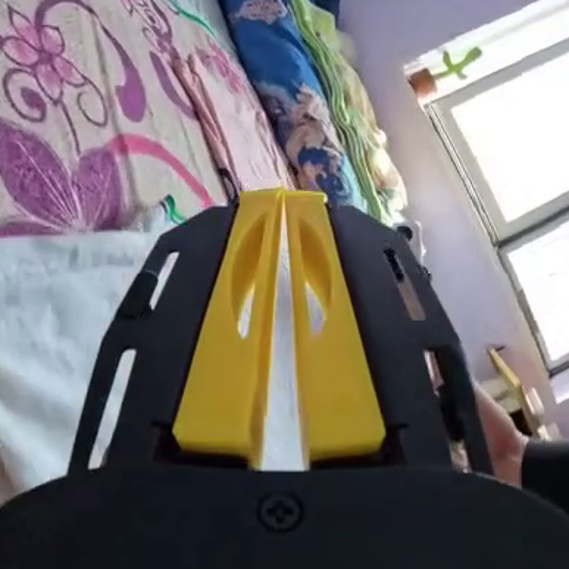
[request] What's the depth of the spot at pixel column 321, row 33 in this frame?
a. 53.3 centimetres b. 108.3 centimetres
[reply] b
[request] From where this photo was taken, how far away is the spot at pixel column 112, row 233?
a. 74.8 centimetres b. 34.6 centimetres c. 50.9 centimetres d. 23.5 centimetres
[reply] d
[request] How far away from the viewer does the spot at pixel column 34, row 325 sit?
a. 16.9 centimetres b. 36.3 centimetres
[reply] a
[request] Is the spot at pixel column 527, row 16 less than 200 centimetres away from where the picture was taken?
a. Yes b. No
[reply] a
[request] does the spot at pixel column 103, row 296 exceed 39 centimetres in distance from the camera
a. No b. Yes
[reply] a
